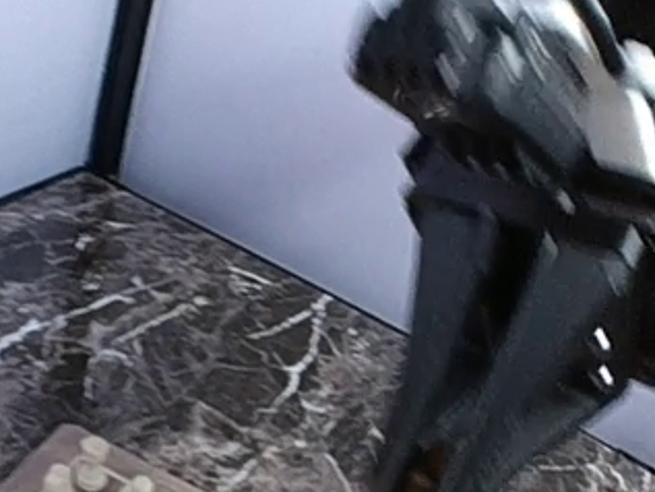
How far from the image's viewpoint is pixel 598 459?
57.7 cm

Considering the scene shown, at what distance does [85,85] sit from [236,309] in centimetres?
31.6

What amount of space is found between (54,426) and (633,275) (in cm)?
36.8

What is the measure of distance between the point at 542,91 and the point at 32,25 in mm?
595

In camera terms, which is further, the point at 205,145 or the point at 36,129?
the point at 205,145

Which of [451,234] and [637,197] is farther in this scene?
[451,234]

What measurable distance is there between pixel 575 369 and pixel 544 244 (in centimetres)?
3.8

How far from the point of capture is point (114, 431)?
43.3 centimetres

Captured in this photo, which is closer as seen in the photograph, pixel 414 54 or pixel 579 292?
pixel 414 54

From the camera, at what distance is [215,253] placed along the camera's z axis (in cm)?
66.9

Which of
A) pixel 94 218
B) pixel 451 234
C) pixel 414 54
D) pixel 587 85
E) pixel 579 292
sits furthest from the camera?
pixel 94 218

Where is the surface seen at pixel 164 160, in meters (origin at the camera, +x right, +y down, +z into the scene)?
(-0.181, -0.098, 0.777)

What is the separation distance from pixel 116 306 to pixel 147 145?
28.5cm

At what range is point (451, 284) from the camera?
0.187m

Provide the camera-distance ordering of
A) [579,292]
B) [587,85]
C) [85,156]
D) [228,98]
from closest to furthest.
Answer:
[587,85] < [579,292] < [228,98] < [85,156]

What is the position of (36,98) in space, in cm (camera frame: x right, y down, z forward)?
(-28.5, -15.2, 65.6)

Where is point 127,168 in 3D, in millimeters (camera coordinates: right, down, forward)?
(-231, -92, 800)

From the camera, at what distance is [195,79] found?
731 millimetres

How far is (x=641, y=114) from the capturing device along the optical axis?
0.544 feet

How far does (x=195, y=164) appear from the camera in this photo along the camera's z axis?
2.498ft

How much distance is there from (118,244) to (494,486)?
510 millimetres

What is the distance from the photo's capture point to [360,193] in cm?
70.0

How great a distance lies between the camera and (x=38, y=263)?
55.9cm
